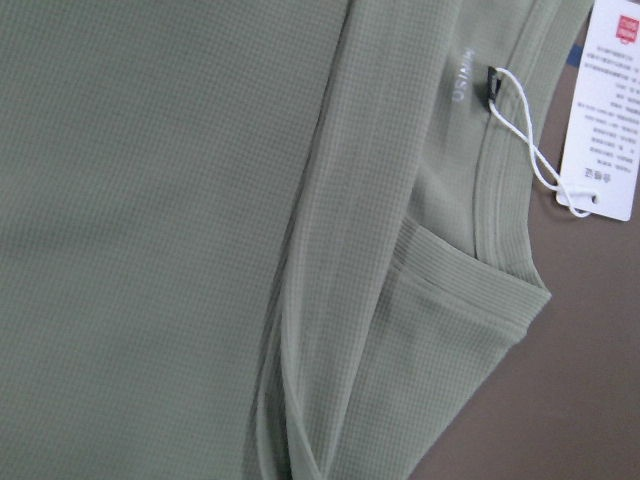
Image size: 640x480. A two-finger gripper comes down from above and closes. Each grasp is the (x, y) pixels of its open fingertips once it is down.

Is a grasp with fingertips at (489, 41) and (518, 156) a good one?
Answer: No

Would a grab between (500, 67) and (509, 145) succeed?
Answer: No

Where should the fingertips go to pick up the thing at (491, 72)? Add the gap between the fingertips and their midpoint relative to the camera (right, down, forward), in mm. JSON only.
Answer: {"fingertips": [[454, 103], [552, 100]], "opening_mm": 47, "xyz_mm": [79, -59, 200]}

